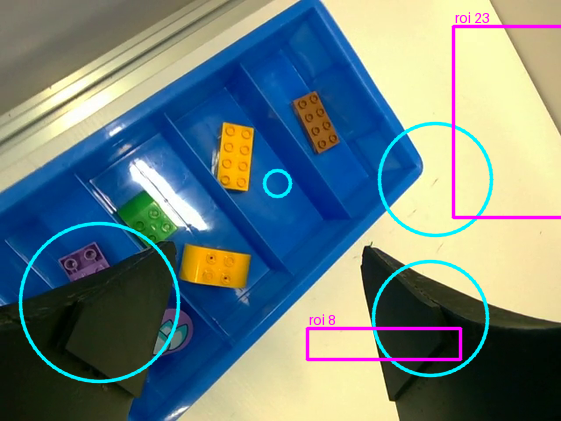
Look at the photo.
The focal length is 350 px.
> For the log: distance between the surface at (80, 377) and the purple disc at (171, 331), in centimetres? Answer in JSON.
{"value_cm": 22.8}
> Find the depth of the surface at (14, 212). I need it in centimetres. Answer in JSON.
{"value_cm": 23.5}
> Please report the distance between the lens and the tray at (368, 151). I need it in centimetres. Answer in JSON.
{"value_cm": 38.3}
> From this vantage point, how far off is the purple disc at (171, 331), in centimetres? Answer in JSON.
{"value_cm": 29.6}
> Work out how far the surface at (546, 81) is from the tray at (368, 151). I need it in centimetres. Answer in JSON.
{"value_cm": 38.5}
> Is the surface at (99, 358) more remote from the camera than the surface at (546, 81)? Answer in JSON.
{"value": false}
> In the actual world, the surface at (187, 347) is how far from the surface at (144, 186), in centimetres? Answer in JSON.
{"value_cm": 15.4}
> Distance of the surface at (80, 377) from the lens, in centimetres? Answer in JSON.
{"value_cm": 8.2}
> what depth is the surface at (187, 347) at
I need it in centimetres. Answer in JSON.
{"value_cm": 31.4}
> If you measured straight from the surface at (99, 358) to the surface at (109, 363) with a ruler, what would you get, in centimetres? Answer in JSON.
{"value_cm": 0.6}
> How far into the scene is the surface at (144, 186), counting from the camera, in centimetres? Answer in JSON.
{"value_cm": 32.2}
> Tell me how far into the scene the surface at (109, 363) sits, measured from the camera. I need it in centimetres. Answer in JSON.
{"value_cm": 9.5}
